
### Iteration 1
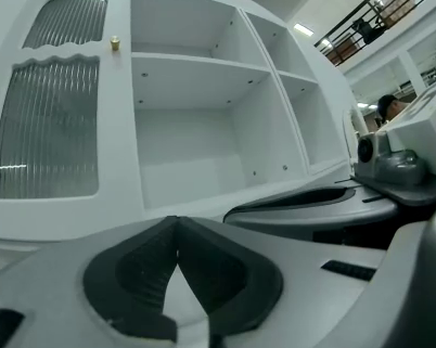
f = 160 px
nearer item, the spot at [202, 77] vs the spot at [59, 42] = spot at [59, 42]
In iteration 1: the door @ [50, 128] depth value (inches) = 6
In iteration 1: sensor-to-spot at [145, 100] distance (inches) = 16

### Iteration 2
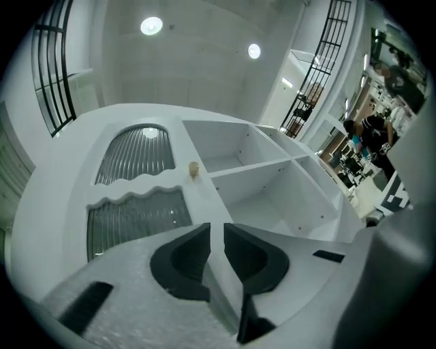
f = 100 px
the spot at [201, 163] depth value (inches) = 9
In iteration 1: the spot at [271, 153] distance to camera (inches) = 20
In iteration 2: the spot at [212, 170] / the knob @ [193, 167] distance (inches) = 15

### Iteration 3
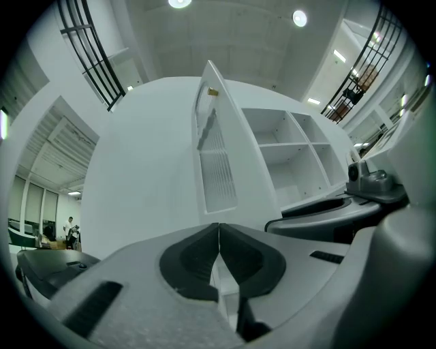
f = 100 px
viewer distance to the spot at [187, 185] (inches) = 25
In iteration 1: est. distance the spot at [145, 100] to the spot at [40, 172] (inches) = 14
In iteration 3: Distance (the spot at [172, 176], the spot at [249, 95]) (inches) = 51
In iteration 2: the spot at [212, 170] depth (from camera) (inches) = 22
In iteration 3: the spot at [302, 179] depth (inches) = 24
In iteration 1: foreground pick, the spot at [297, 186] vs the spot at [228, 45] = spot at [297, 186]
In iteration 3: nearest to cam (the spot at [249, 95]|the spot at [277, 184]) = spot at [277, 184]
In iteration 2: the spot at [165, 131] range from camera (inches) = 11
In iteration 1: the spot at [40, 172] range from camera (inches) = 6
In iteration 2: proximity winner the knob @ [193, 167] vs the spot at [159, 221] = spot at [159, 221]
